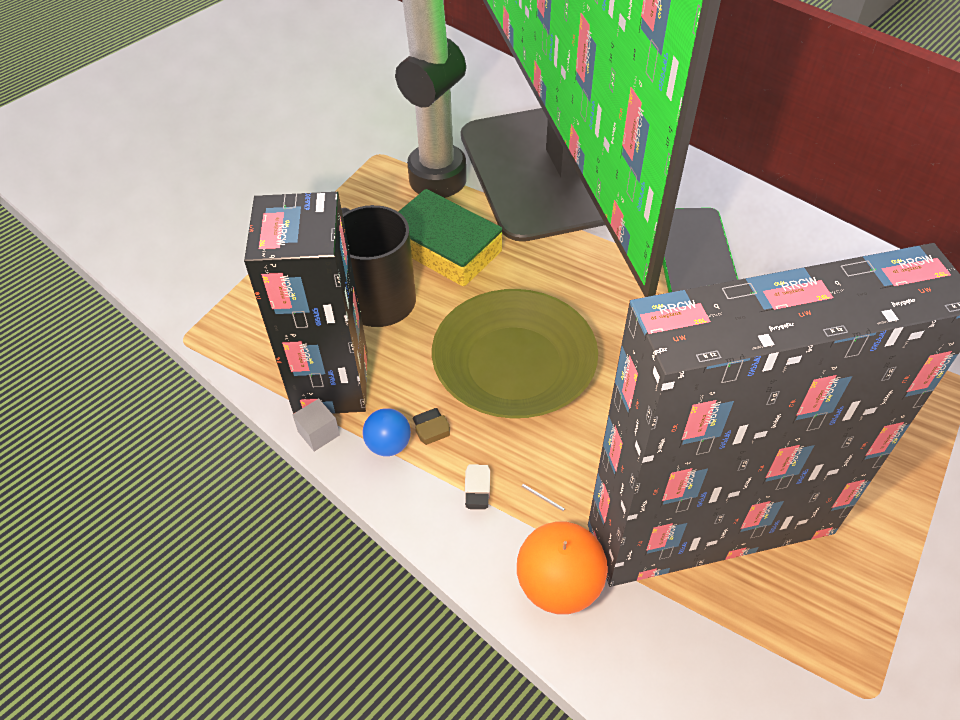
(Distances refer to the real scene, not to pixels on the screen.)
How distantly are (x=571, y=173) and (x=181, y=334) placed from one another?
47.0 centimetres

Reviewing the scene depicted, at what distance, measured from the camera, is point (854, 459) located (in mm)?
608

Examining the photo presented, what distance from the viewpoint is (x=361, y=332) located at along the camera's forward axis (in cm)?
79.7

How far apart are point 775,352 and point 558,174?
56.6 centimetres

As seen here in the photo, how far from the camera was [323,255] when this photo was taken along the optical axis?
0.637 m

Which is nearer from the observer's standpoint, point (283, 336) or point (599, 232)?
point (283, 336)

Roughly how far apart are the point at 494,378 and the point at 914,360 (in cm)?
39.0

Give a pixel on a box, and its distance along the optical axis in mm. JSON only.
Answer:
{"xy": [765, 406], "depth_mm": 518}

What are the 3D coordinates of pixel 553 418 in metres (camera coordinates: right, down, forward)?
(0.068, 0.055, 0.791)

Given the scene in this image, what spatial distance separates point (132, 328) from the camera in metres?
1.677

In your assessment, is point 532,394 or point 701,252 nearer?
point 532,394

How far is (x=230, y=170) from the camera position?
40.17 inches

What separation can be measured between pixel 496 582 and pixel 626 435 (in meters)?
0.204

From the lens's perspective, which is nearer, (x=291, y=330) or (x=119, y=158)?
(x=291, y=330)

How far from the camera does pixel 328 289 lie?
0.665 m

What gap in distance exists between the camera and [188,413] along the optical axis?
1.548 m

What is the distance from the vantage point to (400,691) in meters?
1.236

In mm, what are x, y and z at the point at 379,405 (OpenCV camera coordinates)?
(-95, 43, 803)
